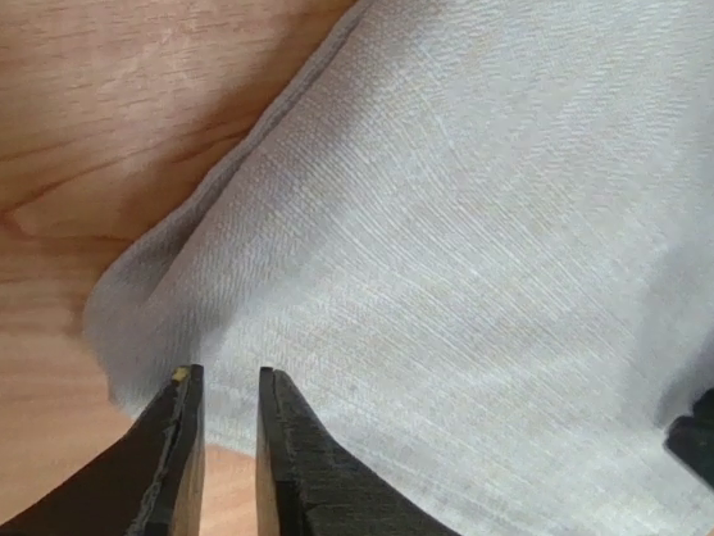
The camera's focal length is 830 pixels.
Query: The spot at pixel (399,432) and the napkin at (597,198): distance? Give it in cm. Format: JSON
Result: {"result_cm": 7.5}
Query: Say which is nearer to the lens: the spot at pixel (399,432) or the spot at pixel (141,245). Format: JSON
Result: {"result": "spot at pixel (141,245)"}
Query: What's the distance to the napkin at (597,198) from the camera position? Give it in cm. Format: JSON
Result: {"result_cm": 20.9}
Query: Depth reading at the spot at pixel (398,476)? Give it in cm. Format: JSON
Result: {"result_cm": 22.4}
